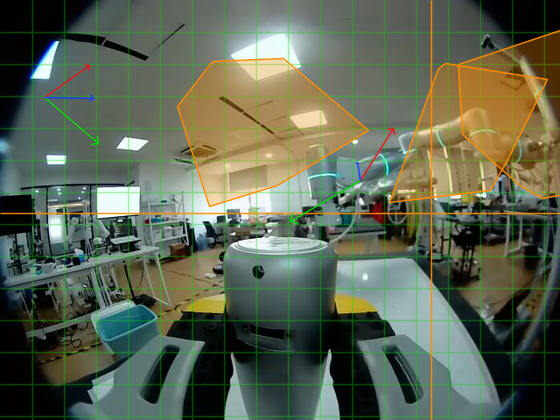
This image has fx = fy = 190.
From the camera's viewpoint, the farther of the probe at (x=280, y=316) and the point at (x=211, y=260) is the point at (x=211, y=260).
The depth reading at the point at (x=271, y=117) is 2.97 m.
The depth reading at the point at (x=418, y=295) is 0.36 m.
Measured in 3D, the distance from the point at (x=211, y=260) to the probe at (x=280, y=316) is 4.22 m.
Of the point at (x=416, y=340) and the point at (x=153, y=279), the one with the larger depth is the point at (x=153, y=279).
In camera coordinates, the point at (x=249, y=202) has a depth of 5.80 m.
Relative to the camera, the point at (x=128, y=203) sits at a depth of 1.61 m.
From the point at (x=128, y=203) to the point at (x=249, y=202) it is 4.27 m.
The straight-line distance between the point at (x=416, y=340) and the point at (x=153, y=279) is 3.58 m.
